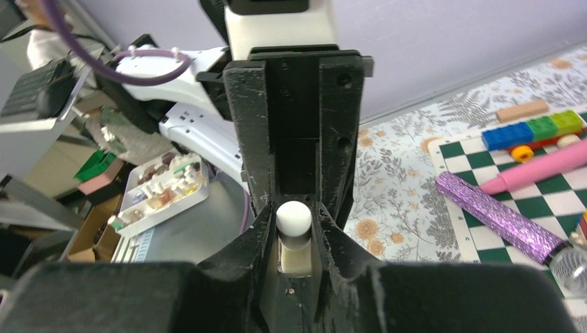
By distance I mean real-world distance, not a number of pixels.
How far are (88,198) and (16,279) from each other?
0.76 meters

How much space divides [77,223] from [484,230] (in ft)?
8.19

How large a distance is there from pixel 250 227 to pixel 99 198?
2.53 meters

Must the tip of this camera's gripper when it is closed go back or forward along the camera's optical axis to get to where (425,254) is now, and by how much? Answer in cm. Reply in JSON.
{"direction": "forward", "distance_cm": 31.2}

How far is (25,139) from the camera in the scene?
75.47 inches

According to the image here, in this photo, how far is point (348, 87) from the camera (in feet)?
0.49

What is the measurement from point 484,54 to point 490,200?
16.96 inches

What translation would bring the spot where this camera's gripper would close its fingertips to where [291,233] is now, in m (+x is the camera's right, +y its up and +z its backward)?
(-0.001, -0.008, 0.025)

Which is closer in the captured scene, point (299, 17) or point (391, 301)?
point (391, 301)

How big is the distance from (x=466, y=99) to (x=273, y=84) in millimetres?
611

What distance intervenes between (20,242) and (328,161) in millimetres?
2990

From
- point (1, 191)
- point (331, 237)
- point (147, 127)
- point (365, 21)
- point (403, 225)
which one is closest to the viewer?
point (331, 237)

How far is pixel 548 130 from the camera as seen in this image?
0.46 m

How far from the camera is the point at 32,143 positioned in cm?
195.1

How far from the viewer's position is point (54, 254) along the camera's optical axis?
221.6 centimetres

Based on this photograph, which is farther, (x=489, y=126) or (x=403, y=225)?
(x=489, y=126)

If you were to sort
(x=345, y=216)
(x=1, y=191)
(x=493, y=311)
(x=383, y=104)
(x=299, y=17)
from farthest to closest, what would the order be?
(x=1, y=191) → (x=383, y=104) → (x=345, y=216) → (x=299, y=17) → (x=493, y=311)

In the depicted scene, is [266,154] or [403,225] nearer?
[266,154]

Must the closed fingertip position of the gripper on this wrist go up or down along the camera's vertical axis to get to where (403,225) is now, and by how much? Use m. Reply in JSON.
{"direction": "down", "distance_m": 0.076}

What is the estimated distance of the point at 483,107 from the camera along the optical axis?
0.60 meters

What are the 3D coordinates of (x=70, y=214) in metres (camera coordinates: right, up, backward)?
(-1.578, -0.308, -2.072)

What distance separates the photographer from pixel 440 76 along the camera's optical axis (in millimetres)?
725

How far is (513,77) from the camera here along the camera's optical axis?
0.62 metres

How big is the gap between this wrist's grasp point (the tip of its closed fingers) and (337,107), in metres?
0.05

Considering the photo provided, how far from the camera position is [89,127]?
2.904 ft

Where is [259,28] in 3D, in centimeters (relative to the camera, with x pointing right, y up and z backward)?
(-2.0, 7.5, -15.9)

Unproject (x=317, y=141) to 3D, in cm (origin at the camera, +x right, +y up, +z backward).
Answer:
(1.3, 1.7, -18.3)
